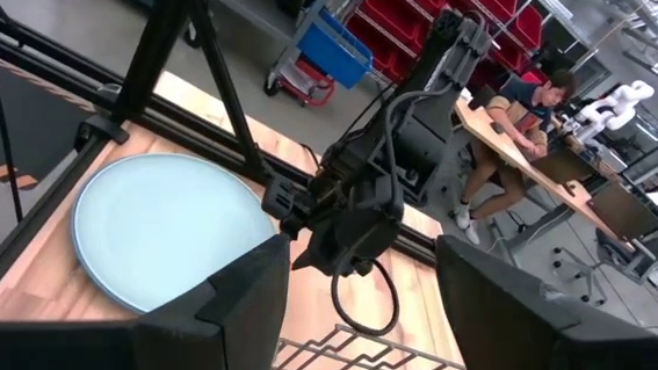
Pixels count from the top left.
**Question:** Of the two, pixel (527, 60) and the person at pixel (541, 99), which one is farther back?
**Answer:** Pixel (527, 60) is deeper.

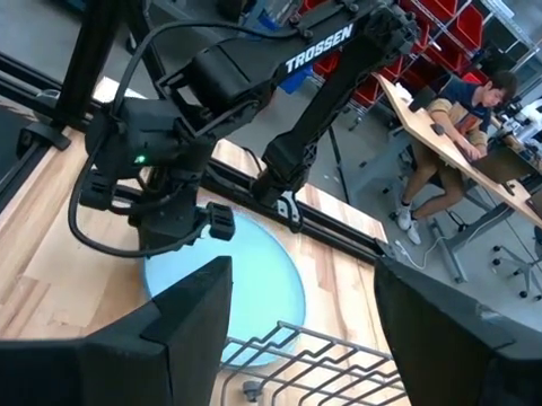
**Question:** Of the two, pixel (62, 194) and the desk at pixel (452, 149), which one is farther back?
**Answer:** The desk at pixel (452, 149) is deeper.

